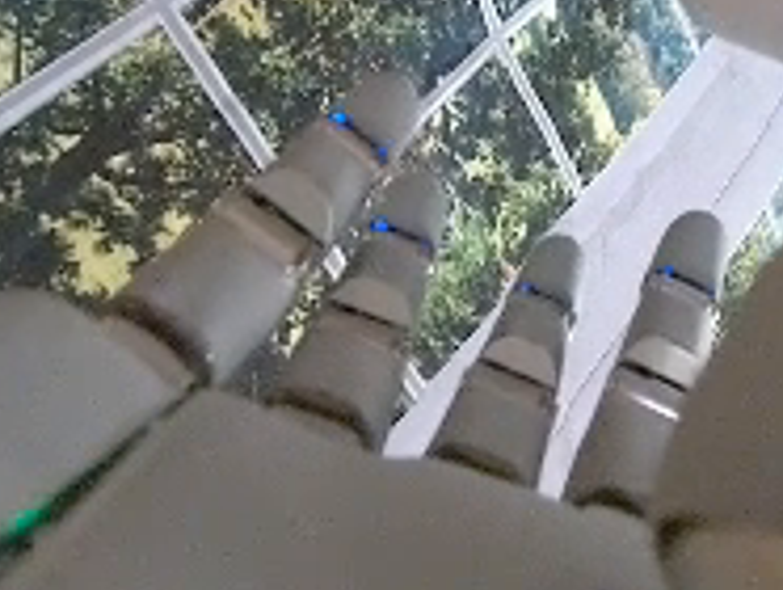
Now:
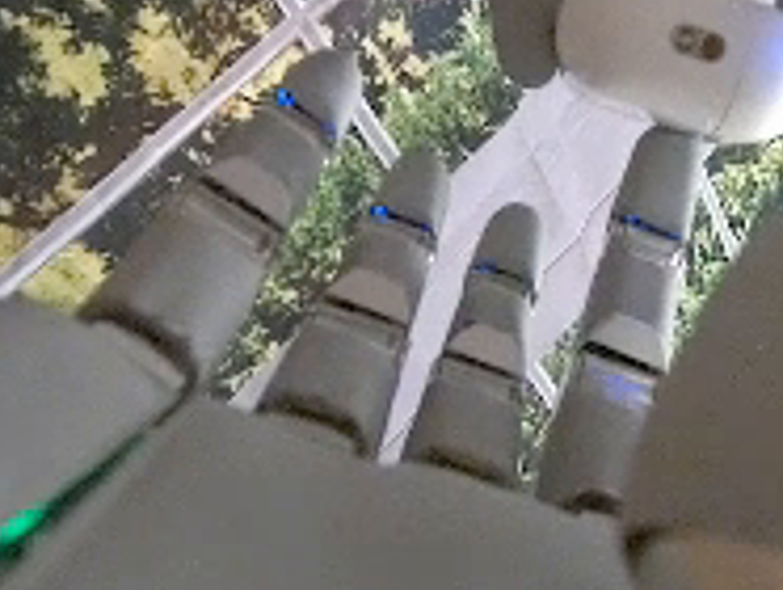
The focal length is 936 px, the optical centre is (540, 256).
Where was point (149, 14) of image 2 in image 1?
[173, 217]
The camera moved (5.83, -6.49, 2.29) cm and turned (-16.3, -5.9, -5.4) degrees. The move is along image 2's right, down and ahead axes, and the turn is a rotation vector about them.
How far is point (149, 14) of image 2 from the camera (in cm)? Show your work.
Same point in image 1: (173, 217)
Lens distortion: small, but non-square pixels can throw off triangulation
Depth ≈ 45.4 cm
